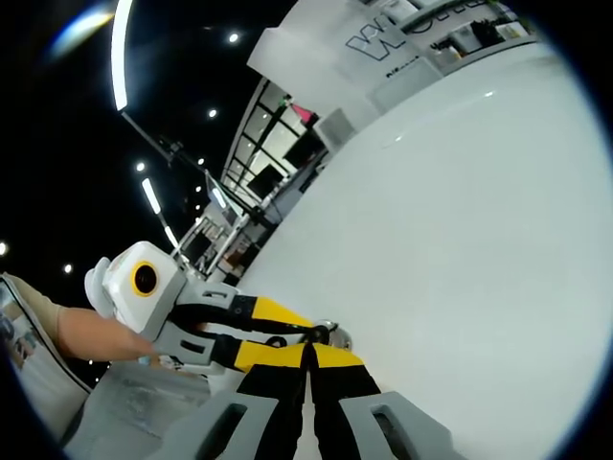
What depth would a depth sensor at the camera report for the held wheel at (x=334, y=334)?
5.3 inches.
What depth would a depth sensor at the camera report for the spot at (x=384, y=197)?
9.9 inches.
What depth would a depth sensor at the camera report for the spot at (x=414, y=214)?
7.0 inches.
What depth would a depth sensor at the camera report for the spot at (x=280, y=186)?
98.6 inches.
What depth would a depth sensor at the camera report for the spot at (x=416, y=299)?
4.6 inches.
